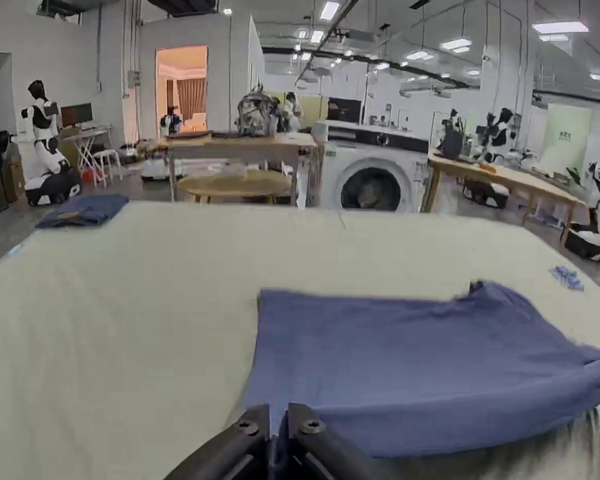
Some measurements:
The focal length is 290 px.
> Find out if the point at <451, 364> is farther than 700 mm from the camera
No.
> Can you tell me whether the point at <184, 246> or the point at <391, 382> is closer to the camera?
point at <391, 382>
> between the point at <474, 184> and the point at <366, 274> which is further from camera
point at <474, 184>
> Please report the distance between the lens and the point at <284, 360>. Use millimeters.
379
> Distance of the point at <302, 326> from the lens? Use millimeters.
446
> Please compute the straight-line distance between the point at <184, 246> and the point at <391, 382>. Use millimeters.
524
